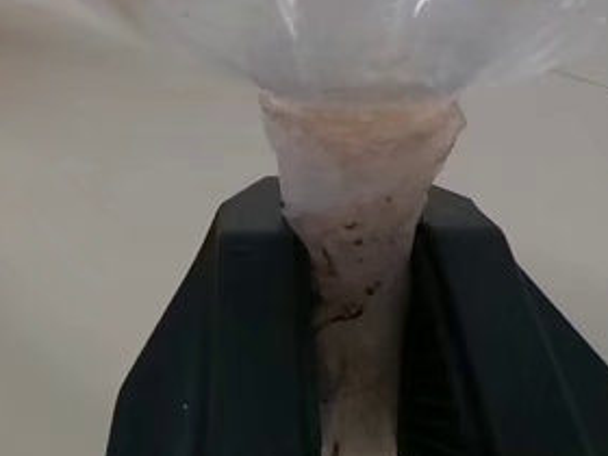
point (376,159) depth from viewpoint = 7 cm
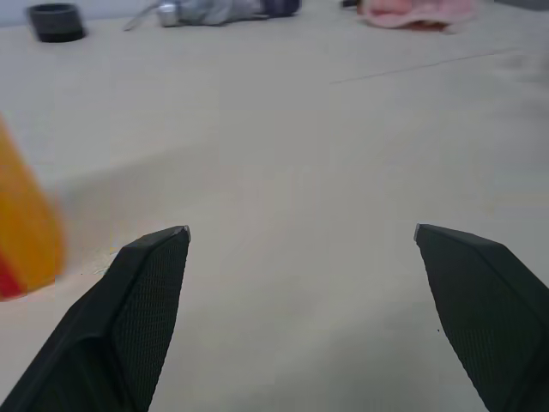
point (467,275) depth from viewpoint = 8 cm
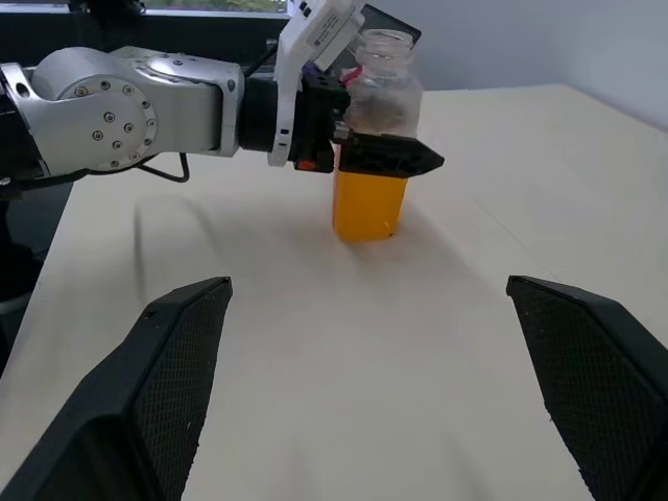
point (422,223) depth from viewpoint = 37 cm
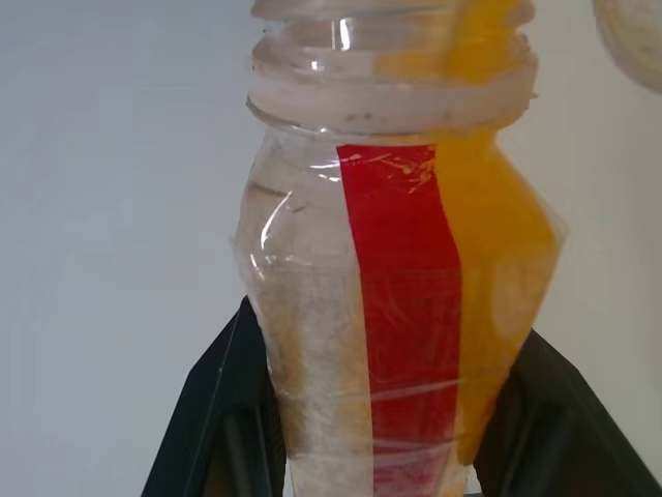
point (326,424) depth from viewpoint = 7 cm
